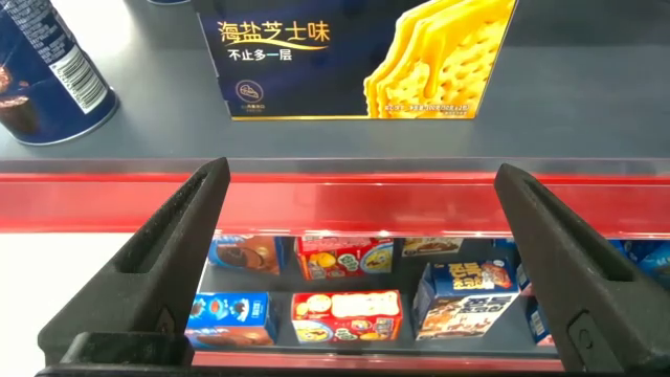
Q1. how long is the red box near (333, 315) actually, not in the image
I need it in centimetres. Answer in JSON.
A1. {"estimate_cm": 14.7}

